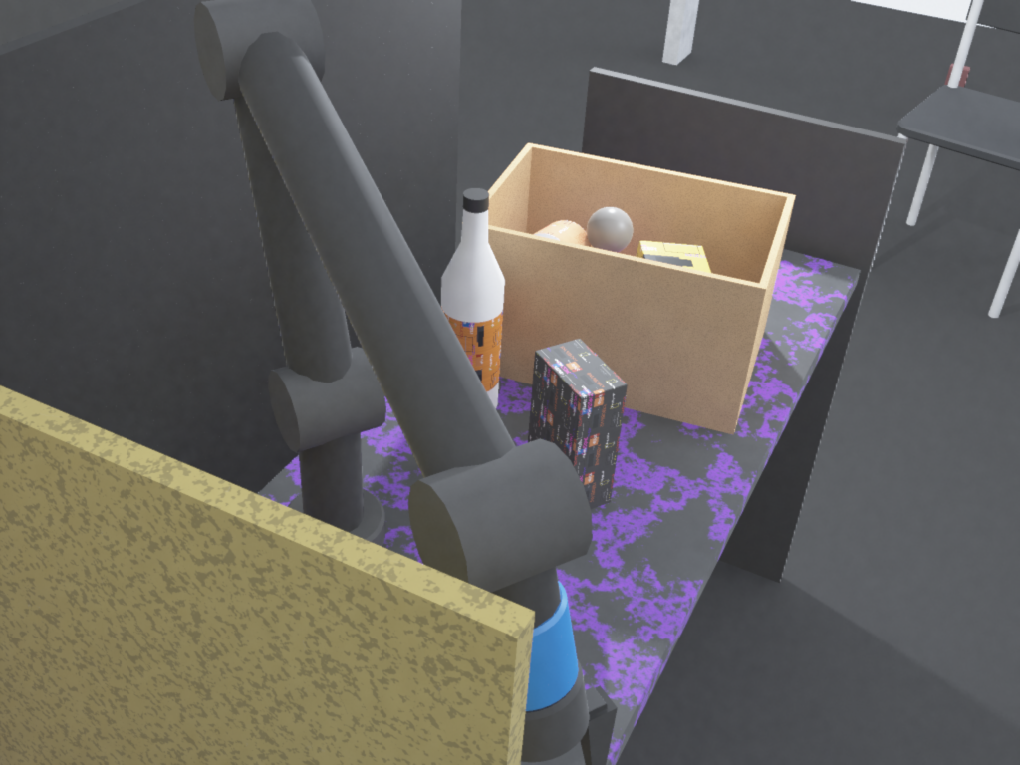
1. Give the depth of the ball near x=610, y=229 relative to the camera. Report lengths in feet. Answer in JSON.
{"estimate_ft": 4.8}
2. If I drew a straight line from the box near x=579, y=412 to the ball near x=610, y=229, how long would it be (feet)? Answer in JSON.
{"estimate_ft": 1.2}
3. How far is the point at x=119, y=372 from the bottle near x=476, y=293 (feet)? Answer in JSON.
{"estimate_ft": 1.5}
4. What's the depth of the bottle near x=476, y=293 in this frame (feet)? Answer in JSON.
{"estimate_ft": 4.3}
